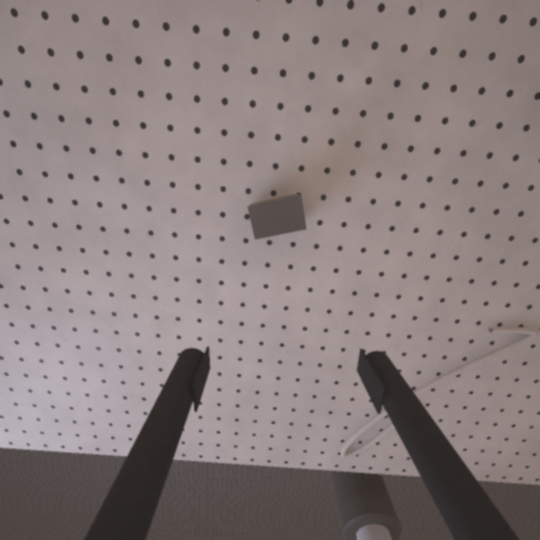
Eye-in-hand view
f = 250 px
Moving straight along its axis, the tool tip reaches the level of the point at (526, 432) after 0.151 meters.
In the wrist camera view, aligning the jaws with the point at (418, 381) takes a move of 0.181 meters right and 0.157 meters down.
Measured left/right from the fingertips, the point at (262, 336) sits 0.013 meters left.
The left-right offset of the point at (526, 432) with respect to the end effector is 0.342 meters right.
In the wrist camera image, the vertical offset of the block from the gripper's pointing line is 0.051 meters up.
